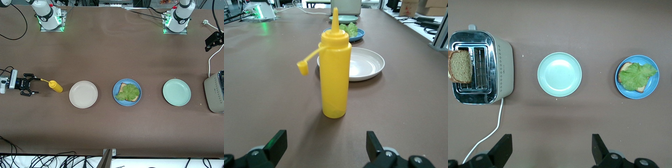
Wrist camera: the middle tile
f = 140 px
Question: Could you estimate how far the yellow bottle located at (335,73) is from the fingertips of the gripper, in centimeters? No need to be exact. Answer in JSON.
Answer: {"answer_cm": 8}

